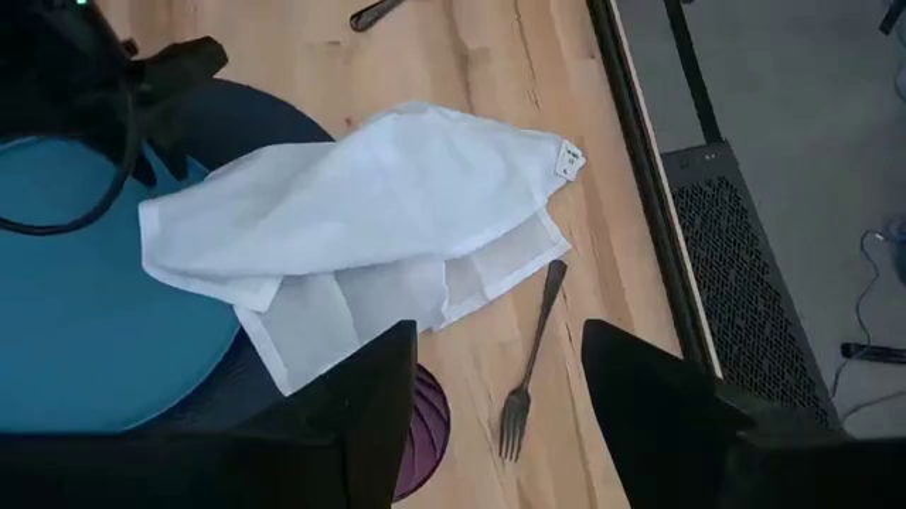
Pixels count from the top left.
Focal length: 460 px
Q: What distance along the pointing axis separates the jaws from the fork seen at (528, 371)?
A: About 297 millimeters, forward only.
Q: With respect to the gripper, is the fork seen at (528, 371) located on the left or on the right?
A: Should be right.
